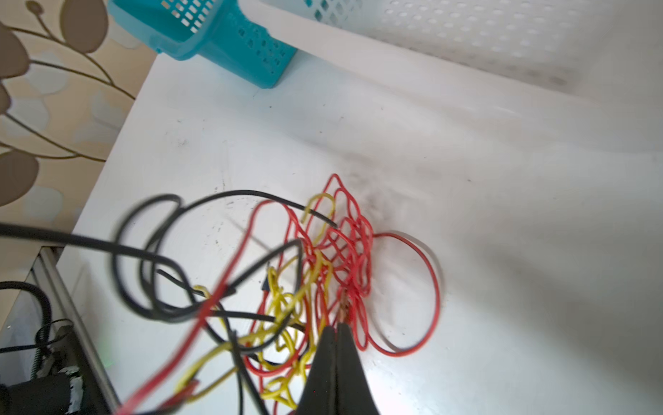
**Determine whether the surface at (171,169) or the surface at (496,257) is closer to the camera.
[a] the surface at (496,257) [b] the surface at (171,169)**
a

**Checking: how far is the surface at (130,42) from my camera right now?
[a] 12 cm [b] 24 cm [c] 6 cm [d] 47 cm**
d

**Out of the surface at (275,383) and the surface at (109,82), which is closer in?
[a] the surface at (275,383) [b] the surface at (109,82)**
a

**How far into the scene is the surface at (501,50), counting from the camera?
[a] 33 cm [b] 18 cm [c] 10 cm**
b

